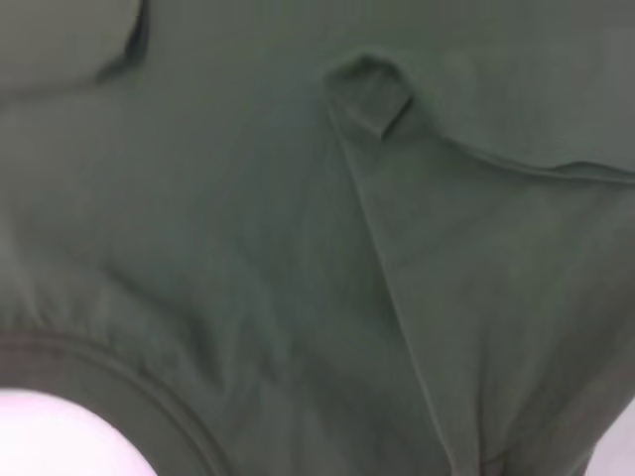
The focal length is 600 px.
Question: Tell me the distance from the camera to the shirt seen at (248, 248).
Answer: 27.1cm

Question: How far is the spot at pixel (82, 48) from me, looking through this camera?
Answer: 33.5cm

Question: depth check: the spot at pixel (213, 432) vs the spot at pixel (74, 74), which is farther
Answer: The spot at pixel (74, 74)

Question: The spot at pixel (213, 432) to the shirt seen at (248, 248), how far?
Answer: 8.0cm

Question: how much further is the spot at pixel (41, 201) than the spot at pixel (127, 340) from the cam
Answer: 4.1cm

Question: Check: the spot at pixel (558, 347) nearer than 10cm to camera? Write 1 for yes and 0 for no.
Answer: 0

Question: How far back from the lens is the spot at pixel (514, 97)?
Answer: 25.5cm

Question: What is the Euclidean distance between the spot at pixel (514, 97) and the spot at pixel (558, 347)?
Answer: 10.5cm

